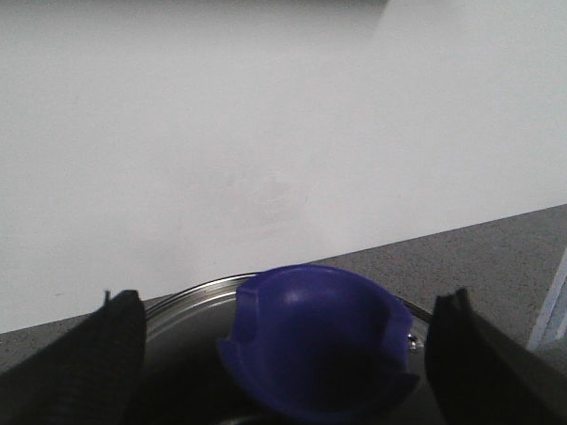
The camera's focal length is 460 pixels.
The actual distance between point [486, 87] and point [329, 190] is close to 203 mm.
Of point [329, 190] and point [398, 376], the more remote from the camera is point [329, 190].
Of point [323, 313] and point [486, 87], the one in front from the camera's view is point [323, 313].
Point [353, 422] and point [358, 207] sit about 379 mm from each other.
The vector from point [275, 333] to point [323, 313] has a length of 18 mm.
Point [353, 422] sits 114 mm from the camera.
